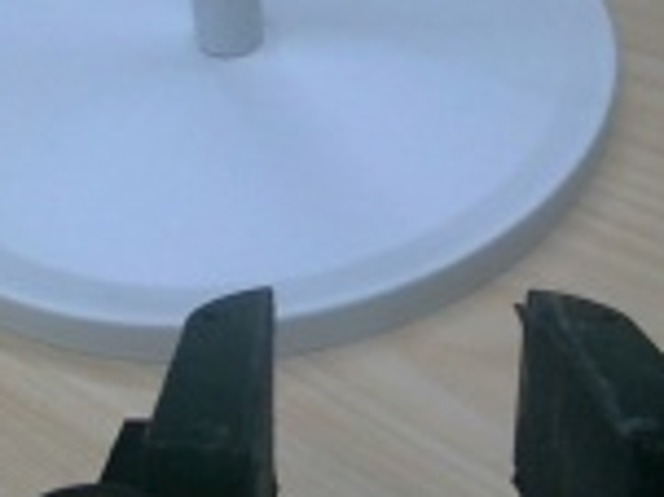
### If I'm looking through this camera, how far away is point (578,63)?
Approx. 25.5 cm.

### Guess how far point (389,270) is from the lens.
Approx. 20.8 cm.

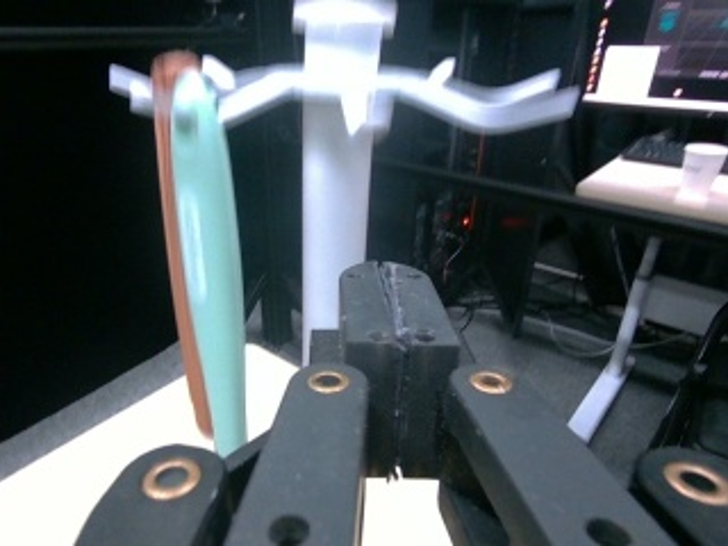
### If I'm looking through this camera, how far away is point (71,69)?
Approx. 106.1 cm.

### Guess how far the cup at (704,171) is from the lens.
Approx. 98.7 cm.

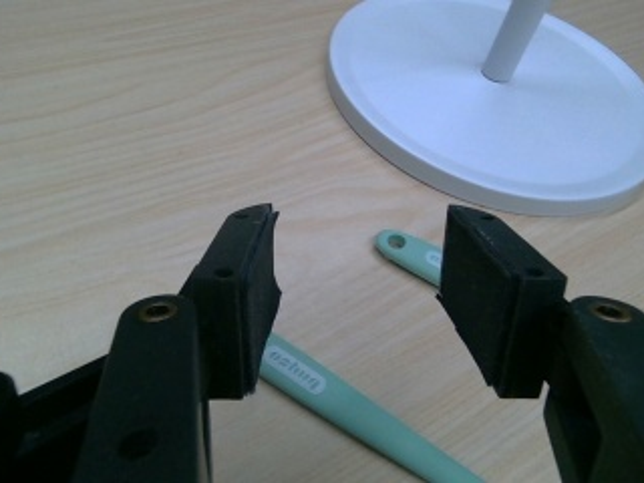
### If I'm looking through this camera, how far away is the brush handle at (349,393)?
Approx. 15.1 cm.

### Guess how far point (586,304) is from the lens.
Approx. 7.3 cm.

